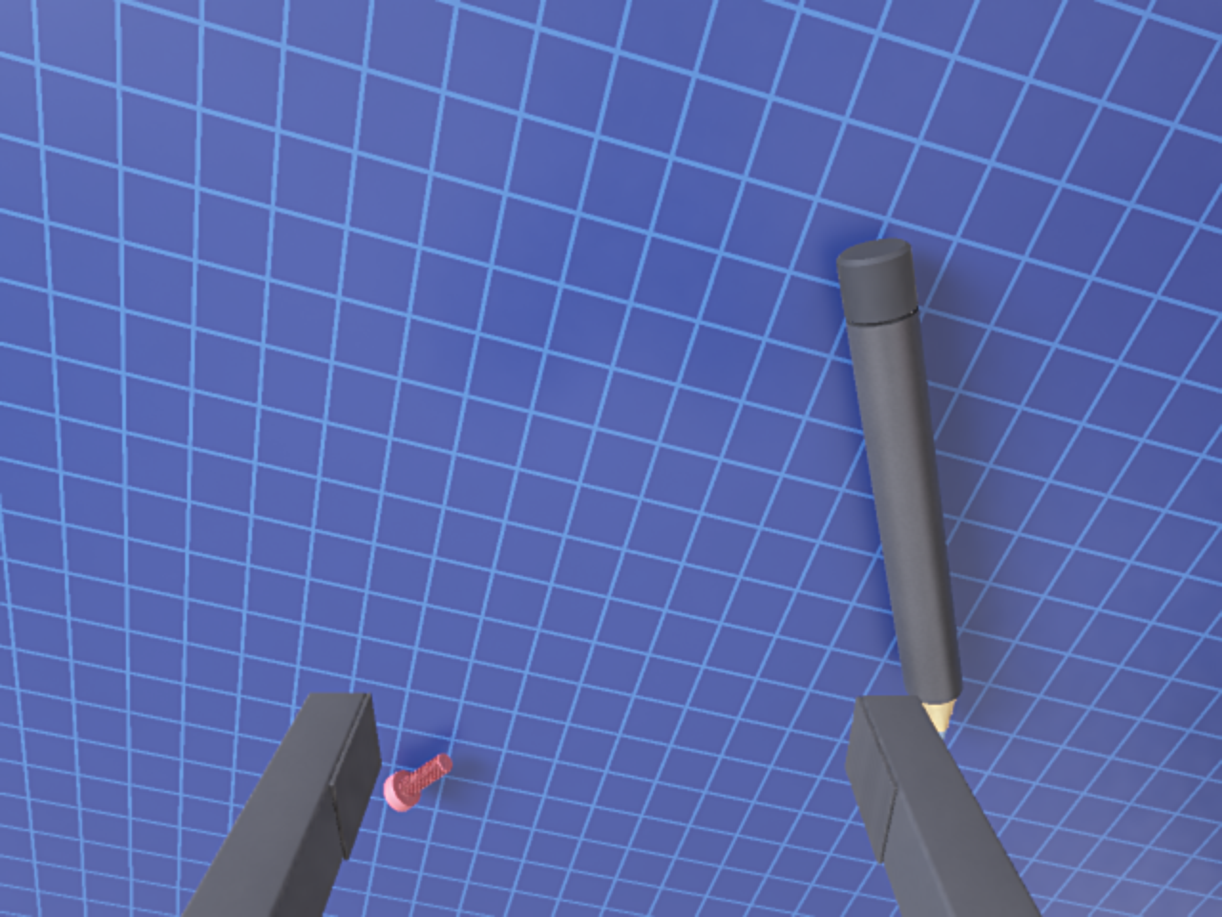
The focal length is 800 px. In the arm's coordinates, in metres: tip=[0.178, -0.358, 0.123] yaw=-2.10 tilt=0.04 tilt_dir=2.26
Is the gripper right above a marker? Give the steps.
Marker: at (904, 465)
Going straight down, the gripper lands at: (619, 494)
Gap right in the picture: about 0.066 m
Gap up in the picture: about 0.018 m
Picture right, in the arm's axes = (cos(yaw), sin(yaw)) = (cos(-2.10), sin(-2.10)) = (-0.505, -0.863)
Picture up, in the arm's axes = (-sin(yaw), cos(yaw)) = (0.863, -0.505)
Move = gap right * picture right + gap up * picture up = 0.066 * (-0.505, -0.863) + 0.018 * (0.863, -0.505) = (-0.018, -0.066) m
Goal = tip + move = (0.178, -0.358) + (-0.018, -0.066) = (0.160, -0.424) m
Distance to move = sqrt((-0.018)^2 + (-0.066)^2) = 0.068 m
Lined up (within 0.02 m)? 0.068 >= 0.02, so no
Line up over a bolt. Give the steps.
Bolt: at (413, 782)
Going straight down, the gripper lands at: (619, 494)
Gap right in the picture: about -0.062 m
Gap up in the picture: about -0.098 m
Picture right, in the arm's axes = (cos(yaw), sin(yaw)) = (cos(-2.10), sin(-2.10)) = (-0.505, -0.863)
Picture up, in the arm's axes = (-sin(yaw), cos(yaw)) = (0.863, -0.505)
Move = gap right * picture right + gap up * picture up = -0.062 * (-0.505, -0.863) + (-0.098) * (0.863, -0.505) = (-0.053, 0.103) m
Goal = tip + move = (0.178, -0.358) + (-0.053, 0.103) = (0.125, -0.255) m
Distance to move = sqrt((-0.053)^2 + 0.103^2) = 0.116 m
Lined up before the move (within 0.02 m)? 0.116 >= 0.02, so no
